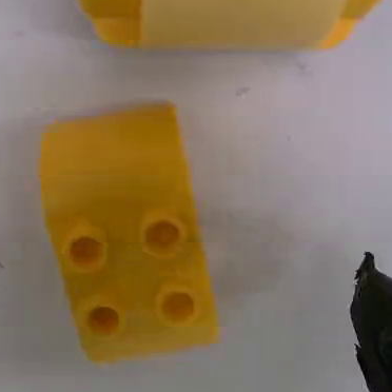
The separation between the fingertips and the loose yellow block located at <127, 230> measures 0.019 metres.
